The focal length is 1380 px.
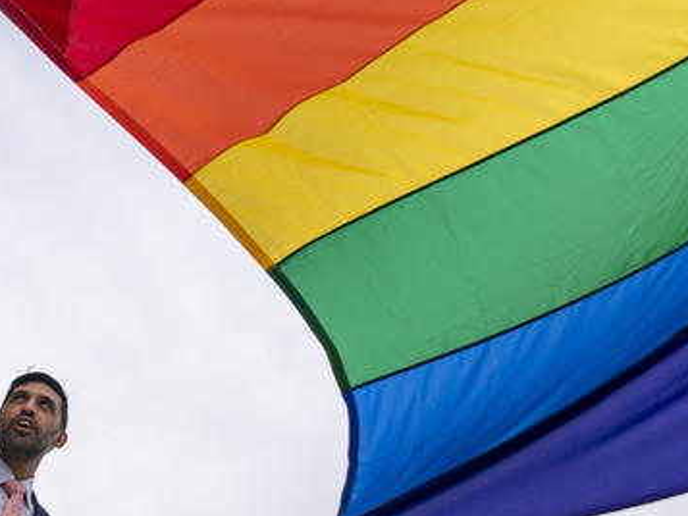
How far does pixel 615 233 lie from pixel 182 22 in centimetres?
153

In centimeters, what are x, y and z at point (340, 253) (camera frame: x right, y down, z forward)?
(-1, -2, 449)

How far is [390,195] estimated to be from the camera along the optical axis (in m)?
4.43

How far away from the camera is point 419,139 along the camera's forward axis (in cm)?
441

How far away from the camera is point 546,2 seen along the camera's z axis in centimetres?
428

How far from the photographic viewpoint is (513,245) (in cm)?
437

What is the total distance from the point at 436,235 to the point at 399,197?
171 millimetres

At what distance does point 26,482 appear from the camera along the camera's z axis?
4232 mm

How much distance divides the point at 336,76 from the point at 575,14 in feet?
2.54

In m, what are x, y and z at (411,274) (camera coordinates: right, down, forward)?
(0.22, 0.05, 4.44)

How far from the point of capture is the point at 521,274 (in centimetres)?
436

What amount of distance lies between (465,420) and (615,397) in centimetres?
49

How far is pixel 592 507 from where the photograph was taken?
4.47 metres

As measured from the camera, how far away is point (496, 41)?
170 inches

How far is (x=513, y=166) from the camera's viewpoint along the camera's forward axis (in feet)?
14.3

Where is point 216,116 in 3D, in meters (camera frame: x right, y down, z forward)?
(-0.41, -0.46, 4.45)

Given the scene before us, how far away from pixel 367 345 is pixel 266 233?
49 cm

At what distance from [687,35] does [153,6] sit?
1.67m
